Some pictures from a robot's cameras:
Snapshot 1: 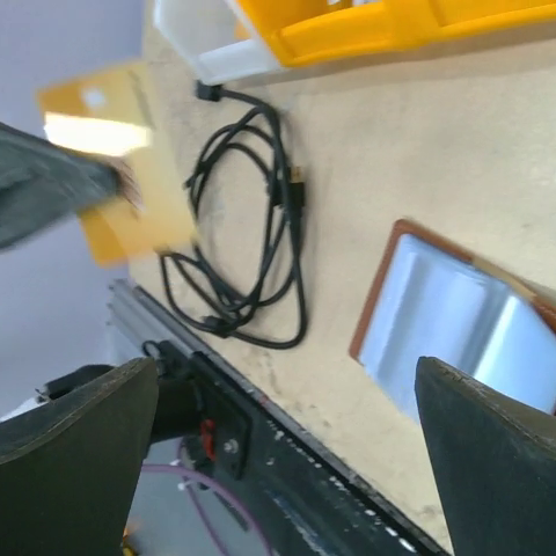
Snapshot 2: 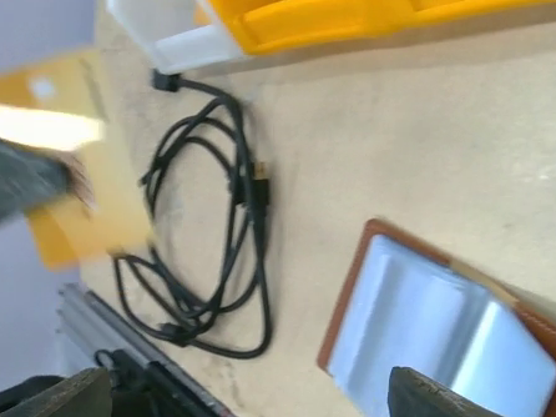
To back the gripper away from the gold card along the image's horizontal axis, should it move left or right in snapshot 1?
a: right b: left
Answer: a
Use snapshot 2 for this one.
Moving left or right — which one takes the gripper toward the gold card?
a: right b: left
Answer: b
